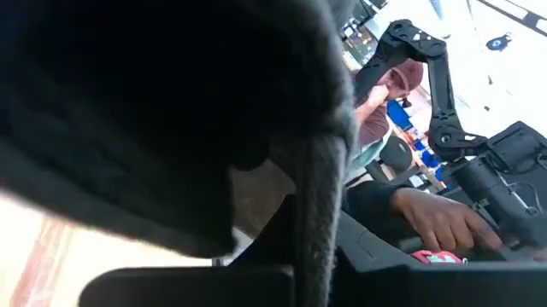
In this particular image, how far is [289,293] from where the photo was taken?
0.036 metres

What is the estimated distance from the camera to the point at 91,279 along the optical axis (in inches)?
9.59

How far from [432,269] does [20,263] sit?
0.961 feet

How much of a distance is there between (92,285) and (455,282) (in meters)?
0.047

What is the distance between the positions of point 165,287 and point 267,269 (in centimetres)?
1.3

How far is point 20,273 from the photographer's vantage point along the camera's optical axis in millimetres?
212

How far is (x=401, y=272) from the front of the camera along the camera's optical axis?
39mm

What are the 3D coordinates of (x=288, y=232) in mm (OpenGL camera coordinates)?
(3, -20, -74)

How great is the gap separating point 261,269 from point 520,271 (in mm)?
33

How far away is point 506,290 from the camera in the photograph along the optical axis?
35 mm

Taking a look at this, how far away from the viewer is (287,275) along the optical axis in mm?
36

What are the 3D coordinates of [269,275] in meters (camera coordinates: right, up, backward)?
(-0.001, -0.015, -0.035)

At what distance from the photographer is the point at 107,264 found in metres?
0.260

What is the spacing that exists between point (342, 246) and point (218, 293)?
3.9cm

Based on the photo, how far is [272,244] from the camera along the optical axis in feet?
0.222

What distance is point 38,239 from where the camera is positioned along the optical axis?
0.232 m

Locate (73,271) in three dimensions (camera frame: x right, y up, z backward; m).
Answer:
(-0.176, -0.100, -0.237)
